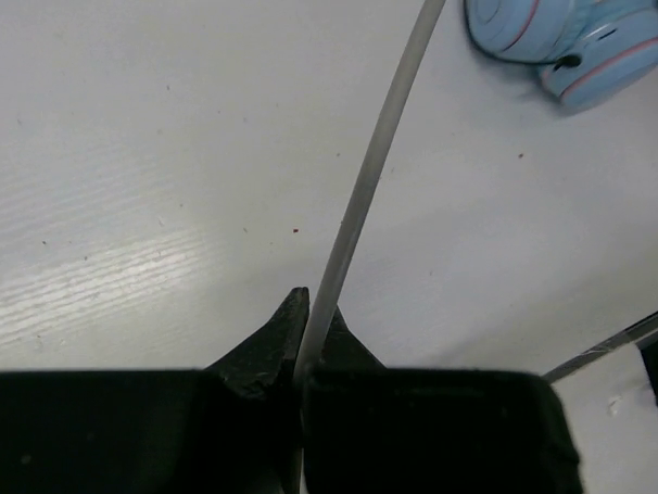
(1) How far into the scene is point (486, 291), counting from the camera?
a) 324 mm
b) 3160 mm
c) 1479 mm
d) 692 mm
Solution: a
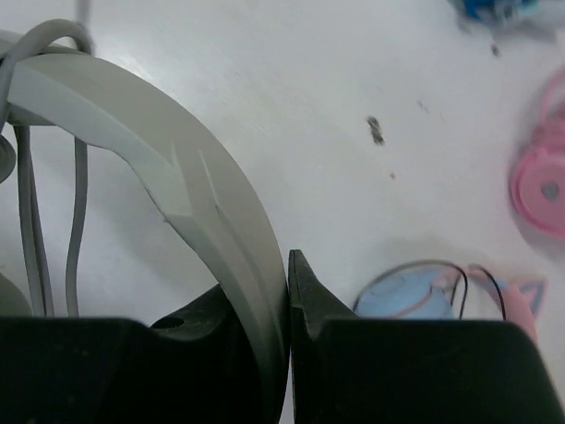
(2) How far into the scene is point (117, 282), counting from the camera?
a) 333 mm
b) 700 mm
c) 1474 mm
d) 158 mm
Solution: a
